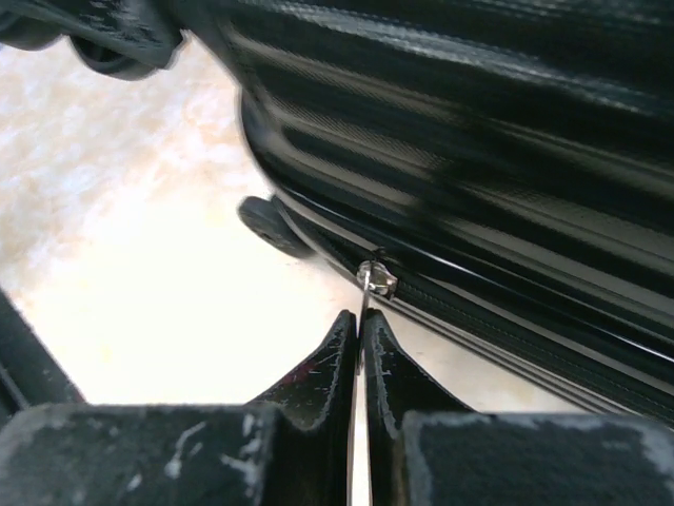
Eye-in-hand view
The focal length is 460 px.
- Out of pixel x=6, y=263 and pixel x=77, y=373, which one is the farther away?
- Pixel x=6, y=263.
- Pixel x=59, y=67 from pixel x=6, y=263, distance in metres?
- 0.216 meters.
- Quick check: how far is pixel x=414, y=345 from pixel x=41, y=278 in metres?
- 0.284 meters.
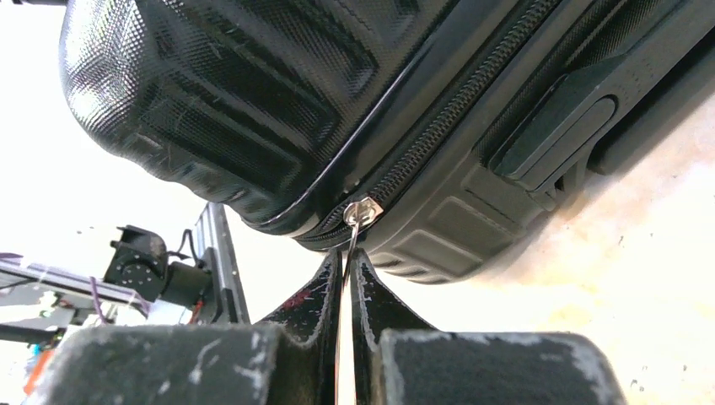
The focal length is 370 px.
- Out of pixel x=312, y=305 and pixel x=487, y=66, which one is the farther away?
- Pixel x=487, y=66.
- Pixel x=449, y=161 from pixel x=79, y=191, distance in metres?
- 0.846 meters.
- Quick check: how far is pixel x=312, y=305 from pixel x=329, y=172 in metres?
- 0.057 meters.
